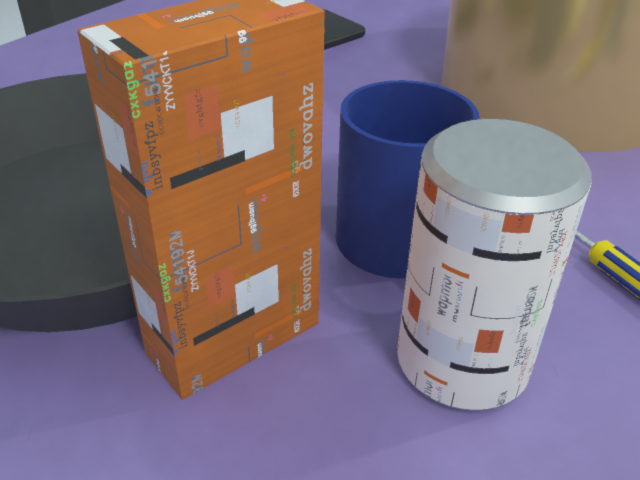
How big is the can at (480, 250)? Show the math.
True size ≈ 13.2 cm
Endpoints: (433, 399), (521, 122)
Size in pixels = √((521 - 433)² + (399 - 122)²) = 291 px
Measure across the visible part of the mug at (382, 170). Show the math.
True size ≈ 11.1 cm
Endpoints: (343, 255), (424, 82)
Size in pixels = √((424 - 343)² + (255 - 82)²) = 191 px
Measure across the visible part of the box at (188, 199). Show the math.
True size ≈ 8.9 cm
Endpoints: (116, 215), (320, 172)
Size in pixels = √((320 - 116)² + (215 - 172)²) = 208 px
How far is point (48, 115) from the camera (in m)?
0.489
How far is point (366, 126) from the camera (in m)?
0.406
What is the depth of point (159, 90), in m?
0.232
